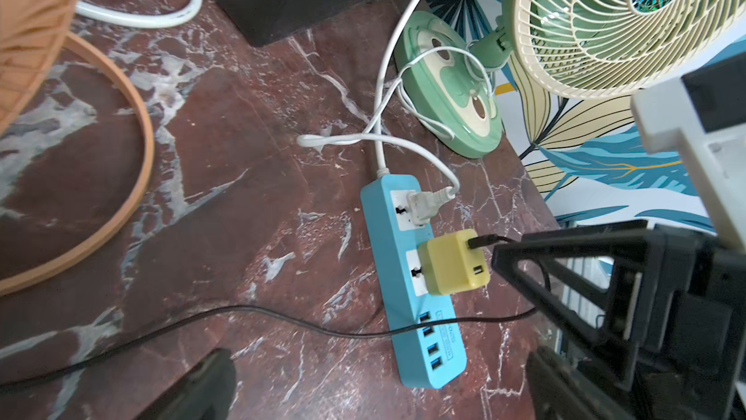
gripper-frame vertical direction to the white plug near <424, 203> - Down
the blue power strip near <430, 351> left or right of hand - Right
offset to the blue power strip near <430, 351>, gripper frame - Right by 4 centimetres; down by 13 centimetres; forward by 9 centimetres
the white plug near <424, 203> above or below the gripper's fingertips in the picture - Above
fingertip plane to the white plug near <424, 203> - 17 centimetres
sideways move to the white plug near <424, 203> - Right by 4 centimetres
